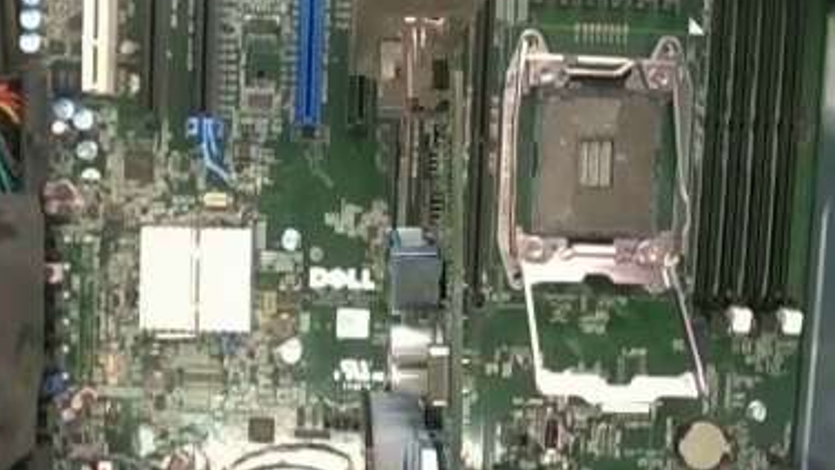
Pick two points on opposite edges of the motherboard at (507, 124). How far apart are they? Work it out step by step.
Actual span ≈ 30.3 cm
Edge pixels: (52, 110), (814, 135)
Span in the image = √((814 - 52)² + (135 - 110)²) = 762 px
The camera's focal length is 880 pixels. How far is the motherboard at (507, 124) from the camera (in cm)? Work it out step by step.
Distance = focal length · actual span / span in the image = 880 · 30.3 / 762 = 35.0 cm
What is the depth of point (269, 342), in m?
0.354
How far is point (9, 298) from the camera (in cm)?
29.6
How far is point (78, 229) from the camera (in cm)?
34.9
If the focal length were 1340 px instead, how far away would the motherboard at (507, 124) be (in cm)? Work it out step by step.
Distance = focal length · actual span / span in the image = 1340 · 30.3 / 762 = 53.3 cm
